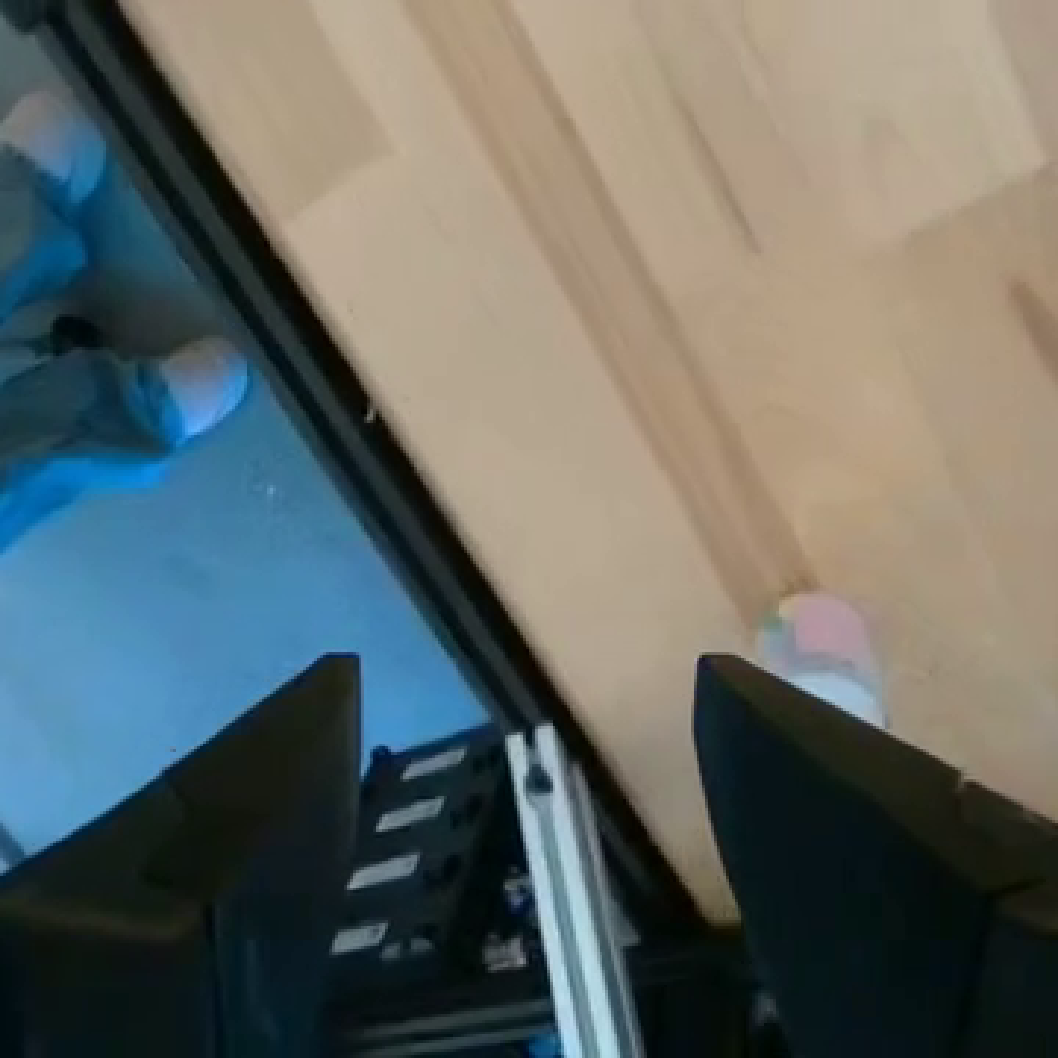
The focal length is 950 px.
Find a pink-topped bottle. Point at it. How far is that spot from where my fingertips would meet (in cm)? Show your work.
Where the fingertips would meet: pixel (540, 685), depth: about 10.9 cm
Pink-topped bottle: pixel (812, 645), depth: about 27.5 cm
Forward = object depth - fingertip depth = 27.5 - 10.9 = 16.6 cm
Right of the fingertips: about 9.5 cm
Down from the fingertips: about 1.7 cm
Total distance = sqrt(forward^2 + right^2 + down^2) = sqrt(16.6^2 + 9.5^2 + 1.7^2) = 19.2 cm
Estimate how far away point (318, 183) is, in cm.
28.2
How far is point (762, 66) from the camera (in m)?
0.233
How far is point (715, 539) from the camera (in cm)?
29.4
